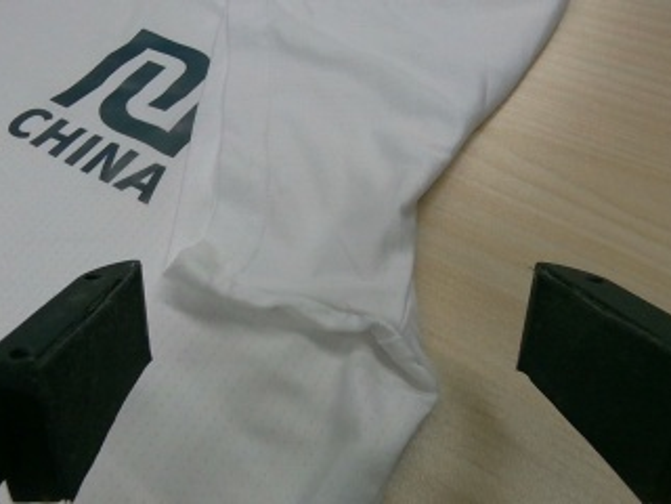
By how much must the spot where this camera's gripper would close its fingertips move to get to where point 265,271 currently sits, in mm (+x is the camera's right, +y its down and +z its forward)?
(-19, 0, 25)

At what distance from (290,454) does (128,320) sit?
0.184ft

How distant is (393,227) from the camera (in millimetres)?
145

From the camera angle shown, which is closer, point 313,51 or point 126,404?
point 126,404

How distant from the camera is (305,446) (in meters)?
0.112

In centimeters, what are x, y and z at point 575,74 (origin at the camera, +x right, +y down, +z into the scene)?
(9.6, -7.2, 19.4)

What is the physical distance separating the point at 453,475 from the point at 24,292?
0.433 feet

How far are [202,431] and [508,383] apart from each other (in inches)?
3.20

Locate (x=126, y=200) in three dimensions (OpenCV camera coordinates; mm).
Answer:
(-72, -18, 150)

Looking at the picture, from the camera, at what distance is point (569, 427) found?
12.2cm

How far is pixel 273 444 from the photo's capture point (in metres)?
0.113

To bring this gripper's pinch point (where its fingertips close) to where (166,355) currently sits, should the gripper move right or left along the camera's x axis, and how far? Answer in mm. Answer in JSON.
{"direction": "left", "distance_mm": 45}

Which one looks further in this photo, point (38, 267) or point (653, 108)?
point (653, 108)

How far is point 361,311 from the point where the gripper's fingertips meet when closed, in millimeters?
21

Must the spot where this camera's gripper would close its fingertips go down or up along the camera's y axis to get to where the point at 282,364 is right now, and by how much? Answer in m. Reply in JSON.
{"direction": "down", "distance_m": 0.024}

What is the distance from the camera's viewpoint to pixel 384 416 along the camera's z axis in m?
0.115

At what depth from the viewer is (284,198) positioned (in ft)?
0.501

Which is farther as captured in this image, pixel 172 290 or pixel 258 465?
pixel 172 290

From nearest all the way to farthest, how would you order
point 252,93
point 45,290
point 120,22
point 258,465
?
point 258,465 < point 45,290 < point 252,93 < point 120,22

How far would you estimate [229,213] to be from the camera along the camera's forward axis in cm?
14.9

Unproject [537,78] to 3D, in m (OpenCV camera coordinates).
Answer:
(0.081, -0.070, 0.192)

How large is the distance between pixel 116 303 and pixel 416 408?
0.256 feet

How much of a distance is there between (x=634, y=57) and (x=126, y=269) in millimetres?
218

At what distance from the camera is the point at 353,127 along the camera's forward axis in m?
0.171

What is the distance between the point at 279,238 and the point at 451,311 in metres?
0.056

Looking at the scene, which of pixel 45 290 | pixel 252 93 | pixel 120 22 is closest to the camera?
pixel 45 290

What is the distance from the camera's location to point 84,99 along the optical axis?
177 millimetres
